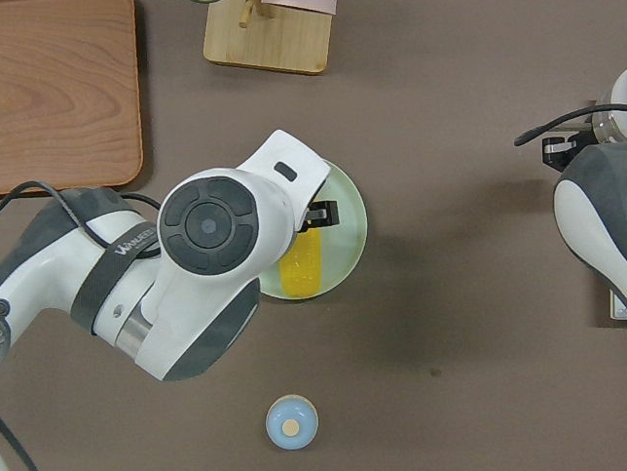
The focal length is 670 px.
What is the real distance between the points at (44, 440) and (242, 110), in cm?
47.9
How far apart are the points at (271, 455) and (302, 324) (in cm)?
16.5
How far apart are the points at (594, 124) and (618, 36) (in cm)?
31.5
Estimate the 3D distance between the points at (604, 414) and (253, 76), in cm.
61.9
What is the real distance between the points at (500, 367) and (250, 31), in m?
0.535
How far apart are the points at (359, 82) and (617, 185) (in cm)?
44.8
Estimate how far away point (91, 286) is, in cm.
50.1
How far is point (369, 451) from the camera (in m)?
0.832
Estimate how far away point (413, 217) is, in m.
0.851
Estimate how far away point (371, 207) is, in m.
0.850
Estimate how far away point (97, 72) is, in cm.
86.0
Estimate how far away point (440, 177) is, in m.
0.855
